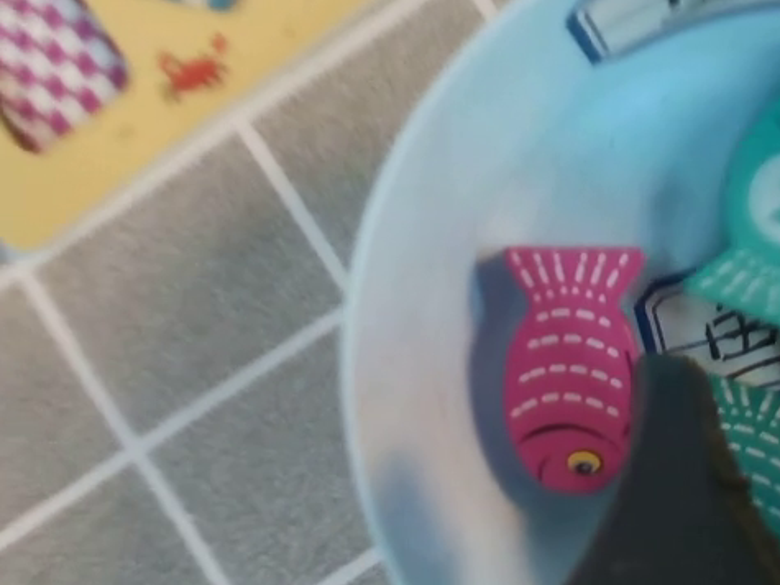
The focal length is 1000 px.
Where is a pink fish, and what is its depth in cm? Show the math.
Pixel: (575, 349)
Opposite edges: (571, 492), (574, 249)
Span in pixels = sqrt((574 - 571)^2 + (492 - 249)^2) = 243 px
Physical span: about 3.9 cm
Depth = focal length * physical span / span in pixels = 1000 * 3.9 / 243 = 16.0 cm
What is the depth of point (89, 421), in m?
0.18
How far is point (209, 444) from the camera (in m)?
0.18
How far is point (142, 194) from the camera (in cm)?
18.5
